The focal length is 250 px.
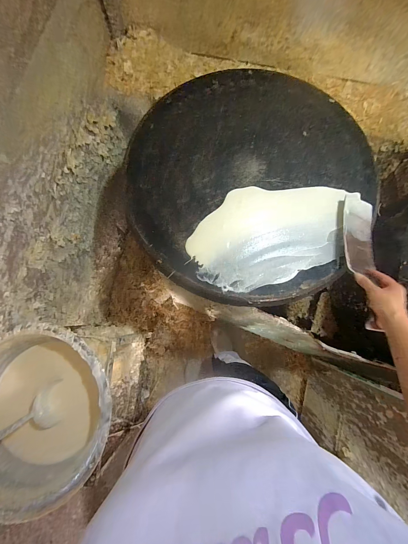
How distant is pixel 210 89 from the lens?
0.658m

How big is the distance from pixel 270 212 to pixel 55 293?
0.704 meters

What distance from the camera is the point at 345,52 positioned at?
72.3 centimetres

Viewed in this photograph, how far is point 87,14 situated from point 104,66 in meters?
0.123

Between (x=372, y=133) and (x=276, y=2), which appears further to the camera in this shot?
(x=372, y=133)

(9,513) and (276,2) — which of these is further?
(276,2)

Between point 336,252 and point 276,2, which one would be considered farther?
point 276,2

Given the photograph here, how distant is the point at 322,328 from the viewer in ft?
3.276

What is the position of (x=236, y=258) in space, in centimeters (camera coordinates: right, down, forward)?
(7.4, -3.0, 56.6)

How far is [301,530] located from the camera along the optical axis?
167 mm

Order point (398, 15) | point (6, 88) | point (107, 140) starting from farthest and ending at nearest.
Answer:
point (107, 140), point (398, 15), point (6, 88)

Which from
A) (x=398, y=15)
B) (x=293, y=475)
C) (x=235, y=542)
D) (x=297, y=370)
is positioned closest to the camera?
(x=235, y=542)

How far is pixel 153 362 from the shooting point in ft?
3.946

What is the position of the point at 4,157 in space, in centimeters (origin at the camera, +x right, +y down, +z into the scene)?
(-43.1, -24.8, 53.6)

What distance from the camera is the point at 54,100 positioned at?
629 mm

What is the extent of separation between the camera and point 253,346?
125.3 cm

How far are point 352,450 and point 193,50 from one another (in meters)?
1.367

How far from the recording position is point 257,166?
2.000 feet

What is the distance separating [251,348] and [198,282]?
820 mm

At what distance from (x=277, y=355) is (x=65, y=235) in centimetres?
107.1

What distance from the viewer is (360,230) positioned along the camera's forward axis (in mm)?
562

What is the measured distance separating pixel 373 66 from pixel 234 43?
0.423 metres

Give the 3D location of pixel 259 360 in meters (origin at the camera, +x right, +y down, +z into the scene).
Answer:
(0.280, 0.445, 1.239)
